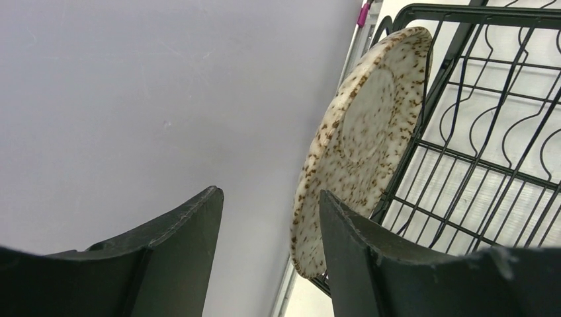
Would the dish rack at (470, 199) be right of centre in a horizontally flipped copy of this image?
no
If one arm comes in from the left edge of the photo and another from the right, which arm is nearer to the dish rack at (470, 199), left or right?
right
